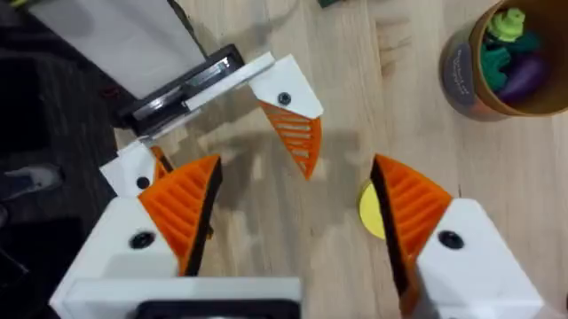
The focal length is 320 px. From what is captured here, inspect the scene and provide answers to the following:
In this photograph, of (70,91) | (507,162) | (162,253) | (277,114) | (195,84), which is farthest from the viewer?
(70,91)

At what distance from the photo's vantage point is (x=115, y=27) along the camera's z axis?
0.176 meters

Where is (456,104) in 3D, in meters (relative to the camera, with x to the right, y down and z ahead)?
(0.232, -0.070, 0.445)

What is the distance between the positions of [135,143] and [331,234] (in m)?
0.291

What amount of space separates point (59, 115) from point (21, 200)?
1.192 ft

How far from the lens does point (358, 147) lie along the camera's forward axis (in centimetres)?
44.3

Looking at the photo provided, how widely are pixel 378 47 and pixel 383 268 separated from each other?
0.306 metres

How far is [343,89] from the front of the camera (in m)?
0.435

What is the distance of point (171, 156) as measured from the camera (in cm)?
43.2

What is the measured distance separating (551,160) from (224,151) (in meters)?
0.458

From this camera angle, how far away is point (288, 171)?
1.446ft

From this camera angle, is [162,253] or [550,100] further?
[550,100]

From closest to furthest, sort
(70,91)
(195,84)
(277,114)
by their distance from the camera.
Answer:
(195,84)
(277,114)
(70,91)

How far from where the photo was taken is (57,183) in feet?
3.974

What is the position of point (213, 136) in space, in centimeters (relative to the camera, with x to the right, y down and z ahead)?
(-9.9, -2.4, 43.2)

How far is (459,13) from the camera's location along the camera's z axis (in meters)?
0.435

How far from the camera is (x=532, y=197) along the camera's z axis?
461 millimetres

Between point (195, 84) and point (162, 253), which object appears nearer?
point (162, 253)

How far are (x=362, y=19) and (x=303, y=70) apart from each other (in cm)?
10.3

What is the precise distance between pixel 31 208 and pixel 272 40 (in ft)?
4.319

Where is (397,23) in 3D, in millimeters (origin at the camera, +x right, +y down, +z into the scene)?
(146, -176, 432)

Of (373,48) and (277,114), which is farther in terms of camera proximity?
(373,48)

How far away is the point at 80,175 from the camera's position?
4.082 ft
